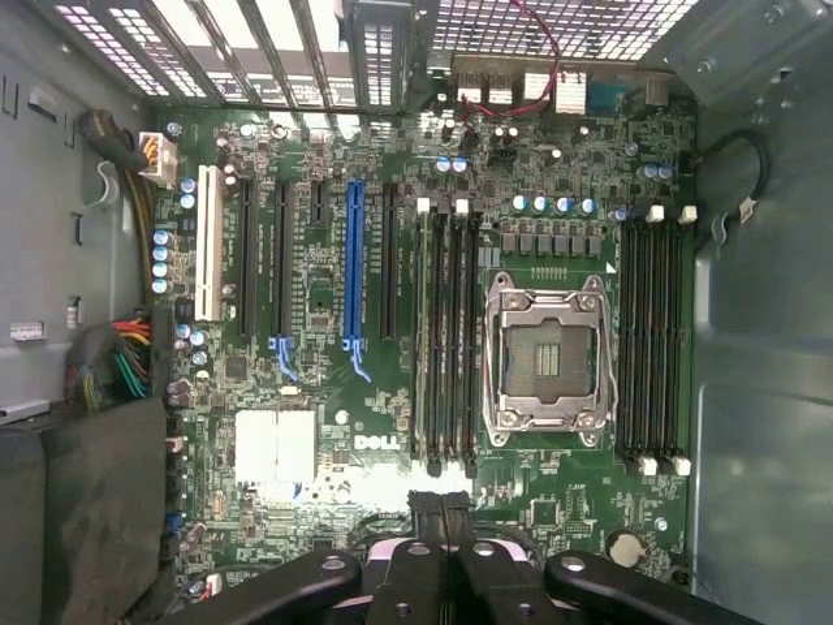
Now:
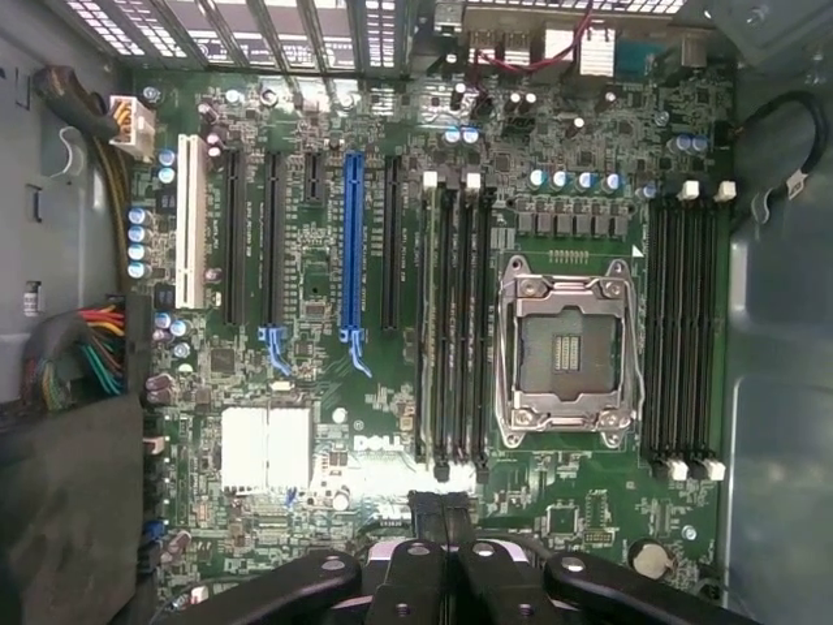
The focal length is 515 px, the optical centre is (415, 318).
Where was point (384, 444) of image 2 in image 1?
[382, 443]
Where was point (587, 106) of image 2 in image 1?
[565, 138]
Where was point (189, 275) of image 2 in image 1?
[207, 290]
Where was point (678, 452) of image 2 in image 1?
[649, 450]
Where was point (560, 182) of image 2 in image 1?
[540, 207]
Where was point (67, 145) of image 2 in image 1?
[104, 177]
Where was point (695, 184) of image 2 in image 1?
[660, 208]
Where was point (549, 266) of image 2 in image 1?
[531, 281]
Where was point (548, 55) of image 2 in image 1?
[528, 95]
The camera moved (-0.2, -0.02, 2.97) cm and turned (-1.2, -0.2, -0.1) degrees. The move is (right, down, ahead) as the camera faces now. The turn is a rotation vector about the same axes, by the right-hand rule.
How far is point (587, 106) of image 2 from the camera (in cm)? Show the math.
Match in image 1: (565, 138)
Lens distortion: small
With the camera's turn undone = (565, 138) rotated by (1.2, 0.2, 0.1) degrees = (568, 126)
Parallax in y = 126 − 106 = 20 px
Pixels from centre = 126 − 318 = -192 px
Depth = (focal length × move down − pixels from centre × move ahead) ÷ parallax = (515 × (-0.02) − (-192) × 2.97) ÷ 20 = (-10.3 − (-570.24)) ÷ 20 = 559.94 ÷ 20 = 28.0 cm
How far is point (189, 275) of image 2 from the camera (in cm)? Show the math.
Match in image 1: (207, 290)
Lens distortion: small
With the camera's turn undone = (207, 290) rotated by (1.2, 0.2, 0.1) degrees = (209, 279)
Parallax in x = 209 − 189 = 20 px
Pixels from centre = 209 − 415 = -206 px
Depth = (focal length × move right − pixels from centre × move ahead) ÷ parallax = (515 × (-0.2) − (-206) × 2.97) ÷ 20 = (-103 − (-611.82)) ÷ 20 = 508.82 ÷ 20 = 25.4 cm
